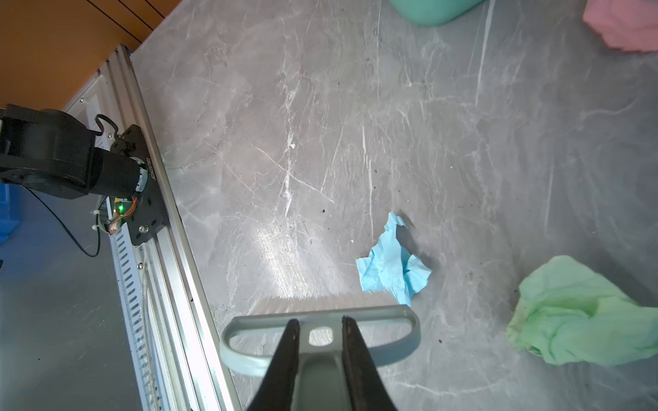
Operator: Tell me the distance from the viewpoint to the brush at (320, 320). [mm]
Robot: 92 millimetres
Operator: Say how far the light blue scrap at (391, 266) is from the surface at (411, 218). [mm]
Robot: 51 millimetres
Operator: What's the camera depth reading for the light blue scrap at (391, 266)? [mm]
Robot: 218 millimetres
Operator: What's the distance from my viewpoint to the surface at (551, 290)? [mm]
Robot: 154 millimetres
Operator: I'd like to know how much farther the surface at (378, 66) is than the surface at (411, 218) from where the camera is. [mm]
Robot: 42 millimetres
